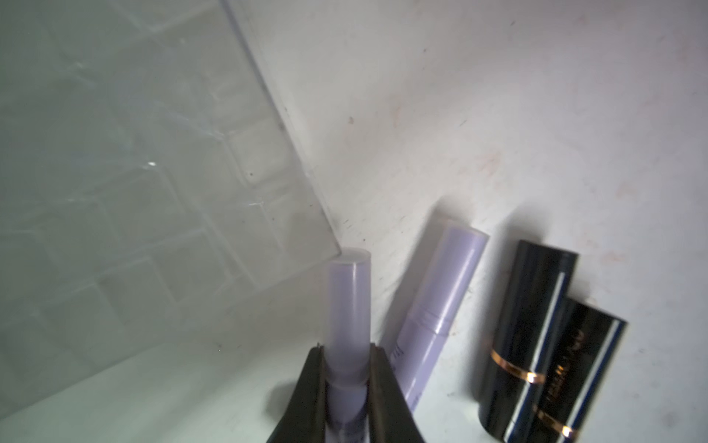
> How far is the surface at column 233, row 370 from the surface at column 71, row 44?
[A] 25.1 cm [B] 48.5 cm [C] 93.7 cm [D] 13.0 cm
[D]
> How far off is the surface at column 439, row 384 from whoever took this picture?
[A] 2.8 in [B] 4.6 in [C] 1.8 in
[B]
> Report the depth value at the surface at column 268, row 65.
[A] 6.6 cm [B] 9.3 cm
[B]
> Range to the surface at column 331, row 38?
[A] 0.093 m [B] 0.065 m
[A]
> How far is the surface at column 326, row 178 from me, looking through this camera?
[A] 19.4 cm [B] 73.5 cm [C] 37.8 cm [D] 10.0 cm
[D]
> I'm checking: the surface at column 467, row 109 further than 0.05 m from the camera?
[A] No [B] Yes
[B]
